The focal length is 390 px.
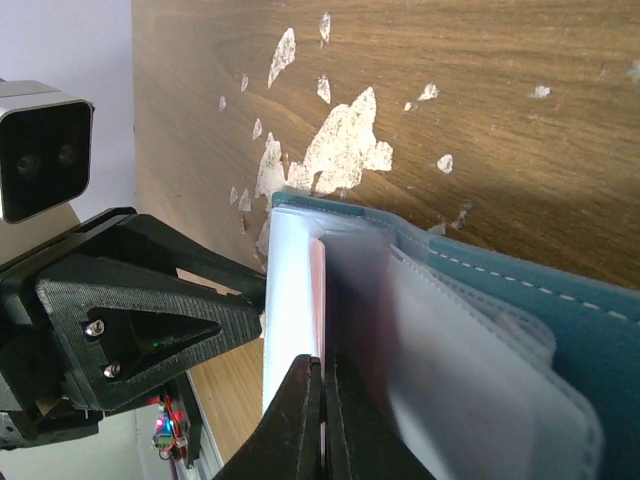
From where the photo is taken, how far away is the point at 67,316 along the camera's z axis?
5.64 inches

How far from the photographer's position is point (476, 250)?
0.083 meters

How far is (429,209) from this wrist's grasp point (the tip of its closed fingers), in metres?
0.048

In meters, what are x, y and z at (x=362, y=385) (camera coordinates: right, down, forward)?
(0.008, 0.028, 0.075)

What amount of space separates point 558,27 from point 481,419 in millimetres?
76

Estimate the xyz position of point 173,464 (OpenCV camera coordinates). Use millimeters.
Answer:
(-162, 243, 423)

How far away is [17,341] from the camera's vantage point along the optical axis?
0.142m

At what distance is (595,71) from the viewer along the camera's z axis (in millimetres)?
64

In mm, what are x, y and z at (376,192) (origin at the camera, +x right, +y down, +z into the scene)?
(16, -14, 113)

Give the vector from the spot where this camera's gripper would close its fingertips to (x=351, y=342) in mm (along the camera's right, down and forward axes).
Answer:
(8, -4, 18)

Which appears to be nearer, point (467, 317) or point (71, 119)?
point (467, 317)

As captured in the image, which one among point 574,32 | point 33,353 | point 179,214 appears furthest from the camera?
point 179,214

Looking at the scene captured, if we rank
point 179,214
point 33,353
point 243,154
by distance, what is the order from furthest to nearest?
point 179,214 > point 243,154 > point 33,353

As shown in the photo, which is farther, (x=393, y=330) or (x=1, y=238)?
(x=1, y=238)

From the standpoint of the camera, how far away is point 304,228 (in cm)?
13.1

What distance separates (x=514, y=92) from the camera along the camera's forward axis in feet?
0.249

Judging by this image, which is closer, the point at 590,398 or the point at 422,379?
the point at 590,398

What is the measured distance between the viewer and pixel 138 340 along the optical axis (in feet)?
0.566

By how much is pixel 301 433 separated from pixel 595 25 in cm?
8.1

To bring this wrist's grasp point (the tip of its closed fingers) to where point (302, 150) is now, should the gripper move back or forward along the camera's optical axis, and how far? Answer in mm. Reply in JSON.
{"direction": "forward", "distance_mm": 51}

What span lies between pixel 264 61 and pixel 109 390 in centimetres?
15.2

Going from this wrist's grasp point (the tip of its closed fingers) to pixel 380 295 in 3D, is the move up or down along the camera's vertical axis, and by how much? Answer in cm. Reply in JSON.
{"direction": "up", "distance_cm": 1.8}

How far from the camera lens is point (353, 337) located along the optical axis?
11.3cm

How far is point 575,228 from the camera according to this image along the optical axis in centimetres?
6.9

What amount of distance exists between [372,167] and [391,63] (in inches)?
1.11

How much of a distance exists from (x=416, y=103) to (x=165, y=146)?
311mm

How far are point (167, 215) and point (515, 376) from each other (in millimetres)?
354
